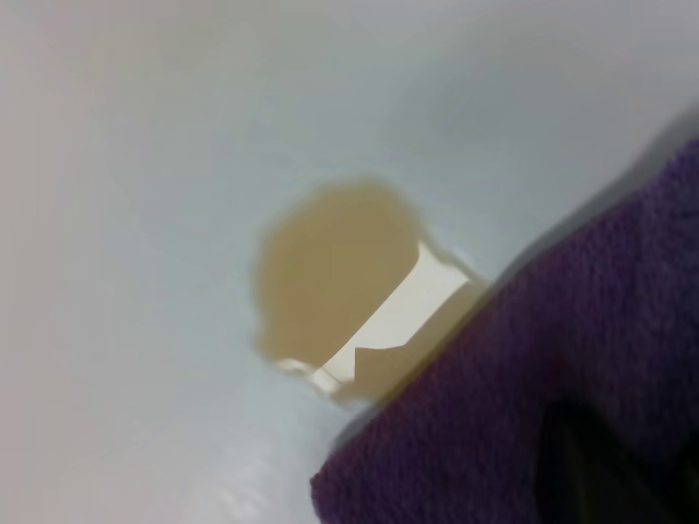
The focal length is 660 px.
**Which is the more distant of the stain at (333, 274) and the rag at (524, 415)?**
stain

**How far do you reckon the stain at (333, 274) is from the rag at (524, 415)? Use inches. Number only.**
2.1

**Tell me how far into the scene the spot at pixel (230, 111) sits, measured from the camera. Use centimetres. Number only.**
15.3

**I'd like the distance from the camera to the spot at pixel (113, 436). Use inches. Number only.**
6.5

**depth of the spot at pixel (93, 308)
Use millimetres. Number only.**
162

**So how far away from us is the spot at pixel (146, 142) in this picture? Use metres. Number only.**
0.156

